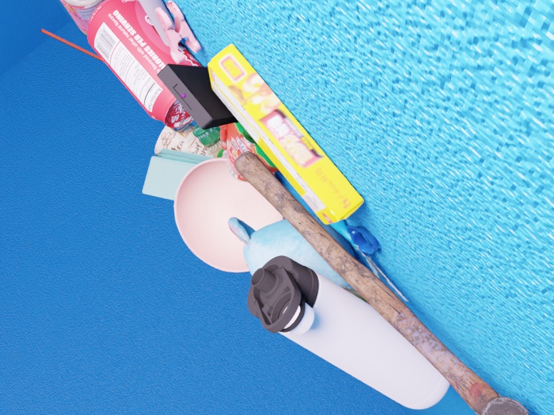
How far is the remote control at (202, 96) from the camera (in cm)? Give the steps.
Edges: (175, 64), (225, 124)
Real size parallel to the image plane ≈ 6.7 cm
Size in the image = √((225 - 175)² + (124 - 64)²) = 78 px
Focal length ≈ 660 px
Distance from the camera = focal length × real size / size in the image = 660 × 6.7 / 78 = 56.7 cm
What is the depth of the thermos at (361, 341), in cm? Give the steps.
Edges: (251, 276), (449, 387)
Real size parallel to the image plane ≈ 20.8 cm
Size in the image = √((449 - 251)² + (387 - 276)²) = 227 px
Distance from the camera = focal length × real size / size in the image = 660 × 20.8 / 227 = 60.5 cm
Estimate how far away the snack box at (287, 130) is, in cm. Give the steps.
Edges: (214, 55), (349, 216)
Real size parallel to the image plane ≈ 16.3 cm
Size in the image = √((349 - 214)² + (216 - 55)²) = 210 px
Distance from the camera = focal length × real size / size in the image = 660 × 16.3 / 210 = 51.2 cm
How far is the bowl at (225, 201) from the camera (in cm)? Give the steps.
Edges: (175, 197), (248, 270)
Real size parallel to the image plane ≈ 13.3 cm
Size in the image = √((248 - 175)² + (270 - 197)²) = 103 px
Distance from the camera = focal length × real size / size in the image = 660 × 13.3 / 103 = 85.2 cm
